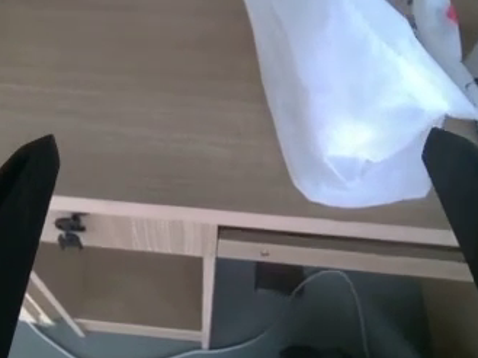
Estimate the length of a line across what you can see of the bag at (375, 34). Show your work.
True span ≈ 19.3 cm
Endpoints: (259, 64), (455, 15)
Span in pixels = √((455 − 259)² + (64 − 15)²) = 202 px
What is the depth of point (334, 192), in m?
0.400
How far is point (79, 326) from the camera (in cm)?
101.4
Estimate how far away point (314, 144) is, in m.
0.371
